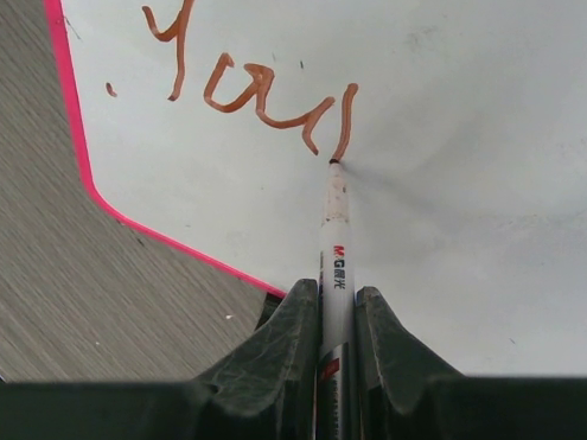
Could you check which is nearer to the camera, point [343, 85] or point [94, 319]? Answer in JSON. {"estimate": "point [343, 85]"}
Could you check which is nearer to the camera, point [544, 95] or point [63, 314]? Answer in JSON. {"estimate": "point [544, 95]"}
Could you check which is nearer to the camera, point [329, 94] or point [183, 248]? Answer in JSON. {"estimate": "point [329, 94]"}
